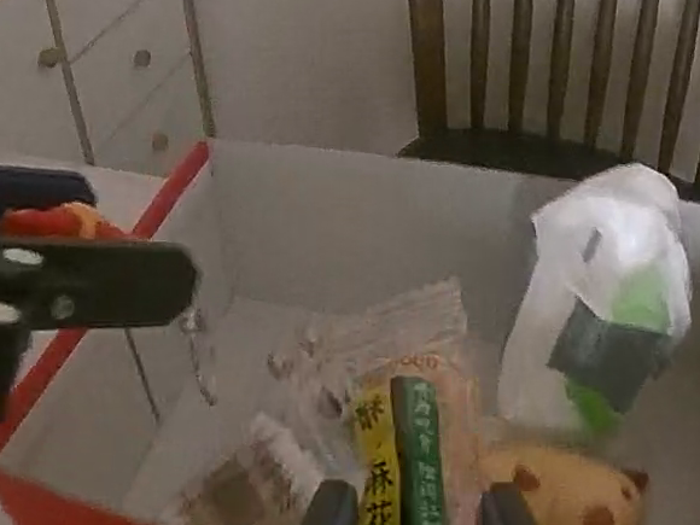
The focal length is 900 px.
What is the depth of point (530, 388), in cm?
37.9
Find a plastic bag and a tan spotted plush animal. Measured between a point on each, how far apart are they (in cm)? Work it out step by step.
Plastic bag: at (606, 309), depth ≈ 34.5 cm
Tan spotted plush animal: at (572, 494), depth ≈ 31.8 cm
Offset in the image plane ≈ 6.9 cm
Depth offset = 34.5 − 31.8 = 2.7 cm
Distance = √(offset in the image plane² + depth offset²) = √(6.9² + 2.7²) = 7.4 cm
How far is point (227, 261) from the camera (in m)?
0.482
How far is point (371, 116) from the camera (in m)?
1.312
